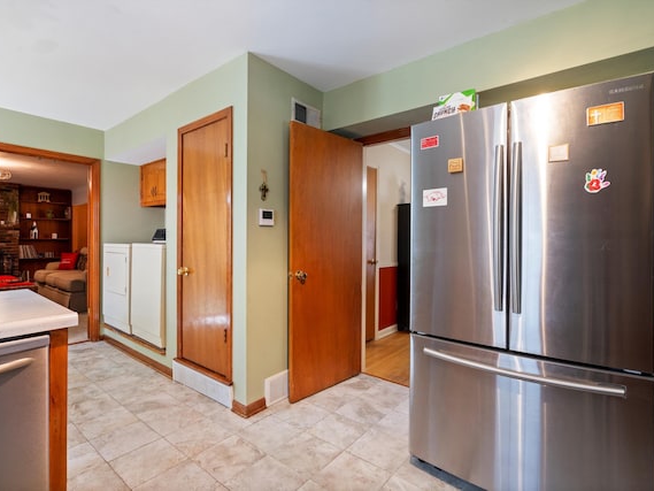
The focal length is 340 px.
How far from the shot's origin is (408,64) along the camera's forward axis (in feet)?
7.62

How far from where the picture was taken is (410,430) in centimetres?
174

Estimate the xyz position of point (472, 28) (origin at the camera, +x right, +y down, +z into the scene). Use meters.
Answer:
(0.83, -1.24, 1.95)

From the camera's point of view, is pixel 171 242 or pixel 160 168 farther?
pixel 160 168

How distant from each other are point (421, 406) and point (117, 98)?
131 inches

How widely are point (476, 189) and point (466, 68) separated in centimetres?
103

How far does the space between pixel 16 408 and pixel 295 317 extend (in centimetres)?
154

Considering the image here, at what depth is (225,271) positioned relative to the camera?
2.32 meters

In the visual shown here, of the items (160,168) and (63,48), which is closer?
(63,48)

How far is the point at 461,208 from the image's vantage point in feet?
5.15

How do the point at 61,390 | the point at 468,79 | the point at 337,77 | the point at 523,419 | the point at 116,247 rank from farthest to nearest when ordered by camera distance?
the point at 116,247 → the point at 337,77 → the point at 468,79 → the point at 523,419 → the point at 61,390

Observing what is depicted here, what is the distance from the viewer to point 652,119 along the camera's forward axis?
1.22 meters

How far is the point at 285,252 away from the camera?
2.46 metres

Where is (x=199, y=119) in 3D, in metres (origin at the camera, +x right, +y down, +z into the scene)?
(-0.98, -0.96, 2.54)

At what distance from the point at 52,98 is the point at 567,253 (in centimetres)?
388

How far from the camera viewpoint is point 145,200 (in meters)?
3.98

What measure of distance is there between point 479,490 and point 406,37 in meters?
2.45

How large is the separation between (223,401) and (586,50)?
117 inches

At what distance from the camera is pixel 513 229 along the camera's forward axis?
4.72 feet

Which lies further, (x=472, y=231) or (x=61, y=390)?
(x=472, y=231)

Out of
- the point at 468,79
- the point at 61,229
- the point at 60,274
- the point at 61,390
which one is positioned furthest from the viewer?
the point at 61,229

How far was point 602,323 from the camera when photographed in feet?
4.21

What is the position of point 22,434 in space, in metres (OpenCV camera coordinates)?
(-0.97, 0.60, 1.03)
